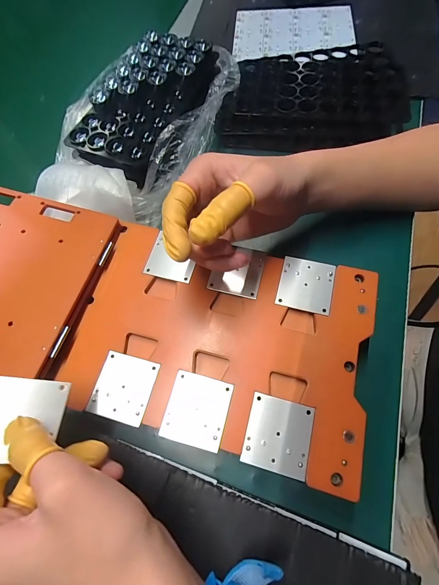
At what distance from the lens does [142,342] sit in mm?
241

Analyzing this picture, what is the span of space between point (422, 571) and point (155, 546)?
0.370 m

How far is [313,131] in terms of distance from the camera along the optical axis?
33.5cm

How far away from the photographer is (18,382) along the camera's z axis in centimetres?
18.4

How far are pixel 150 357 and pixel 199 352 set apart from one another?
3.9 cm

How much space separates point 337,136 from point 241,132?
11.1cm

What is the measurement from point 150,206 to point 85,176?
0.067 metres

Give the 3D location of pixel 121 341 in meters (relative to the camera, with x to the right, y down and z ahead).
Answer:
(-0.081, 0.040, 0.241)

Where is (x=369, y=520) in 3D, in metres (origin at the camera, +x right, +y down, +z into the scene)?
(0.110, 0.166, 0.214)

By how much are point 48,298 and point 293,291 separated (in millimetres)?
201

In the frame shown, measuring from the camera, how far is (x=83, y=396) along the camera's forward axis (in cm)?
22.4

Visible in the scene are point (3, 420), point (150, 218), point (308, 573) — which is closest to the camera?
point (3, 420)

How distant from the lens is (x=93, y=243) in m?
0.262

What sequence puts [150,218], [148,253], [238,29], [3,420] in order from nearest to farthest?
[3,420] → [148,253] → [150,218] → [238,29]

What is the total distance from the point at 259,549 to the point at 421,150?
339 mm

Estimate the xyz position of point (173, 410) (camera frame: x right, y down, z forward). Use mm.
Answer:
(-34, 88, 218)

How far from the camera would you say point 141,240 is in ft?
0.916

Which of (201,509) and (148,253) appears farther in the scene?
(148,253)

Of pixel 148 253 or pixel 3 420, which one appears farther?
pixel 148 253

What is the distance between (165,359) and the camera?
0.233m

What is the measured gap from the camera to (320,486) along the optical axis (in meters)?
0.194

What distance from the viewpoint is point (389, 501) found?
0.727 feet
